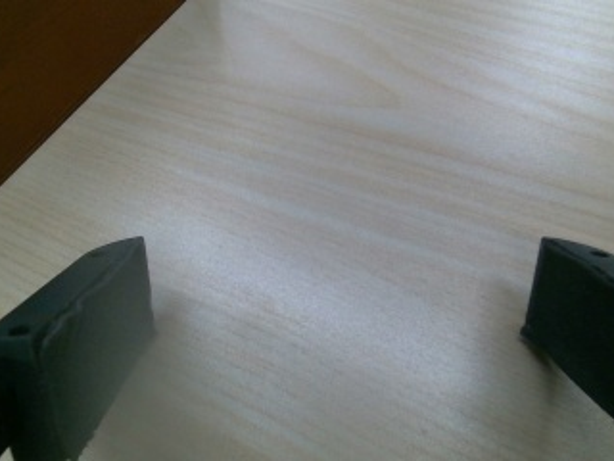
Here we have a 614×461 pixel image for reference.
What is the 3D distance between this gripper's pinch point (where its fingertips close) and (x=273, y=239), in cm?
1.7

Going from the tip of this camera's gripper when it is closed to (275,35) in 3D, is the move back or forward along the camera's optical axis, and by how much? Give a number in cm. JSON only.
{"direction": "forward", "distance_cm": 3.7}

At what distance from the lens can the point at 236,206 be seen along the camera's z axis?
117 millimetres

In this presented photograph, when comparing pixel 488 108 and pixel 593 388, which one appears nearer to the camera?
pixel 593 388

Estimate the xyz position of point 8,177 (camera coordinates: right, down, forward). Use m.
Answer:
(-0.088, -0.016, 0.121)

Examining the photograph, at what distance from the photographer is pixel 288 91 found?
0.137 meters

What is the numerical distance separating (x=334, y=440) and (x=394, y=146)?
3.24 inches

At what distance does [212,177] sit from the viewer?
0.397 ft

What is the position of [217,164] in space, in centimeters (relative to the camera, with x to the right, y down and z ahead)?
(-2.6, -2.0, 12.3)

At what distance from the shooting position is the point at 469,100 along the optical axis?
135 mm

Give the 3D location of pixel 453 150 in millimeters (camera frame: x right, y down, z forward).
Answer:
(44, -24, 126)

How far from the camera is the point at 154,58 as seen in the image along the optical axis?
144 millimetres

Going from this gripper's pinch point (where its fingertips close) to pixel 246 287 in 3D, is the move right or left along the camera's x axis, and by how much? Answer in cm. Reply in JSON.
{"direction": "left", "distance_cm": 2.2}

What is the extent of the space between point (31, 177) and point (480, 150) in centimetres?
13.3

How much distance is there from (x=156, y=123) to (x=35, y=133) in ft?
0.118

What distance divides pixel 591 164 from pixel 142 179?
5.15 inches

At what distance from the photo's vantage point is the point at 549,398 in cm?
9.3

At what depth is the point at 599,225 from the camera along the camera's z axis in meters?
0.112

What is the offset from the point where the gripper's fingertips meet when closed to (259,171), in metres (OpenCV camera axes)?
(-0.021, -0.024, 0.010)

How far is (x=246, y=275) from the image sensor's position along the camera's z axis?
4.20 inches

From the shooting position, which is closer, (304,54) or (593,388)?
(593,388)

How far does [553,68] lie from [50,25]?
0.524 feet

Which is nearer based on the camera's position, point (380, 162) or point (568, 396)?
point (568, 396)

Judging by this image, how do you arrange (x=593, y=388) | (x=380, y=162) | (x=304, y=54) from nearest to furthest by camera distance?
1. (x=593, y=388)
2. (x=380, y=162)
3. (x=304, y=54)

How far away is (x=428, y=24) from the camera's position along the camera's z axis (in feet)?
0.502

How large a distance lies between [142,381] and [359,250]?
61 mm

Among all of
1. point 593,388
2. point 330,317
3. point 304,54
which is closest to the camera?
point 593,388
